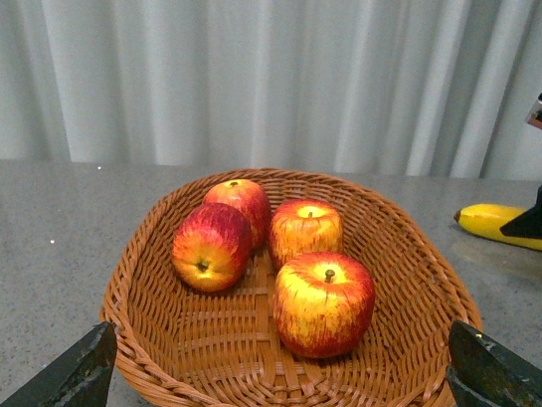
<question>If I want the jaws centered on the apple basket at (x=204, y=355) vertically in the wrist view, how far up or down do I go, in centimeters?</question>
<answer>down: 13.7 centimetres</answer>
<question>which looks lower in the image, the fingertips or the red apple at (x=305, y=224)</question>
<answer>the fingertips</answer>
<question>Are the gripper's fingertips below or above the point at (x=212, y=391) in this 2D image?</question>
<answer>above</answer>
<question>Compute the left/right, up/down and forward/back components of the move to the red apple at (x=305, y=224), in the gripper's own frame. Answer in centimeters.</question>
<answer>right: 4.6 centimetres / down: 8.2 centimetres / forward: 21.8 centimetres</answer>
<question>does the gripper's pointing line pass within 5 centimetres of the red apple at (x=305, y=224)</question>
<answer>no</answer>
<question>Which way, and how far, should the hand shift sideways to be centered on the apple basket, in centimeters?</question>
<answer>left: 3.4 centimetres</answer>
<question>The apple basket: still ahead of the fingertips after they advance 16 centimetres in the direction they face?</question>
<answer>no</answer>
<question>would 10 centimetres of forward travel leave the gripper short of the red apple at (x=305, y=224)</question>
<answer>yes</answer>
